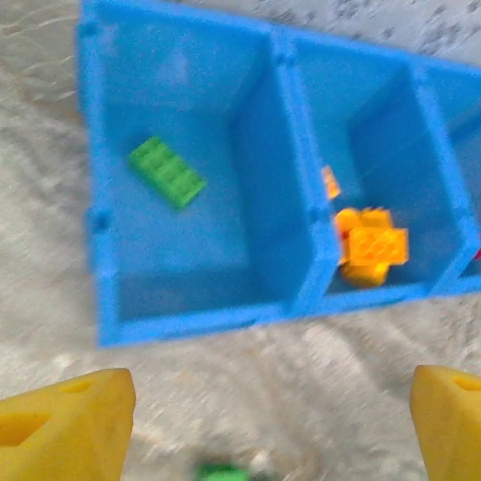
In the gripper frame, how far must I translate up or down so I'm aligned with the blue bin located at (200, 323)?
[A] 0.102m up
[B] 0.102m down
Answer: B
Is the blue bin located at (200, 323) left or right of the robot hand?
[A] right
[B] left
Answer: B
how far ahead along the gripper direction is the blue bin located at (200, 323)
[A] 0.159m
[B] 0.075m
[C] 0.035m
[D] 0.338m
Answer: A
